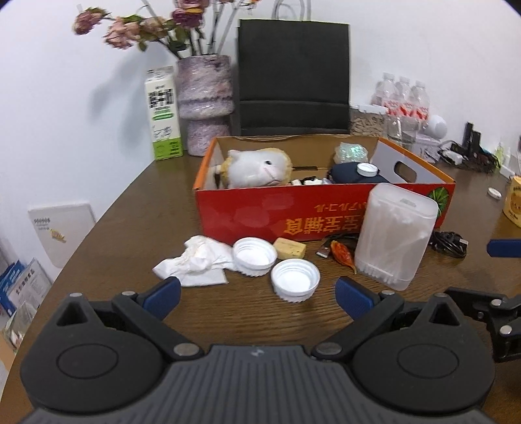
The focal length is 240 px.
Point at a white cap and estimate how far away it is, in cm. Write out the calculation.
Position in the image: (254, 255)
Edges: (233, 256), (276, 256)
Apparent span = 276 - 233 = 43 px
Actual span: about 4.1 cm
Depth = focal length * actual span / apparent span = 240 * 4.1 / 43 = 22.9 cm
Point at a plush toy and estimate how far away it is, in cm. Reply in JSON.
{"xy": [264, 167], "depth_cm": 25.7}
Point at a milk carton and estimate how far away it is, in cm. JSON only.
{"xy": [160, 87], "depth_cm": 47.8}
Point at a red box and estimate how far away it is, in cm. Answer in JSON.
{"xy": [295, 212], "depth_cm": 24.4}
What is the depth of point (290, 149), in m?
0.438
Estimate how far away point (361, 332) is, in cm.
6.7
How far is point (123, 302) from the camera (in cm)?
8.2
